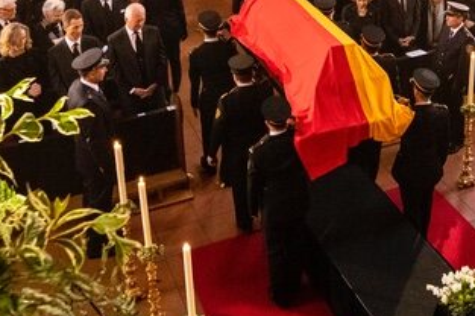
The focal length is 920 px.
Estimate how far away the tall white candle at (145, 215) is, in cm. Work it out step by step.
Opposite edges: (140, 176), (149, 246)
Physical size ≈ 39.4 cm
Apparent size = √((149 - 140)² + (246 - 176)²) = 71 px
Distance = focal length · physical size / apparent size = 920 · 39.4 / 71 = 510.5 cm
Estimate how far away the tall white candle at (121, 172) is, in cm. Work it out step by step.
Opposite edges: (117, 139), (123, 205)
Physical size ≈ 39.1 cm
Apparent size = √((123 - 117)² + (205 - 139)²) = 66 px
Distance = focal length · physical size / apparent size = 920 · 39.1 / 66 = 545.0 cm
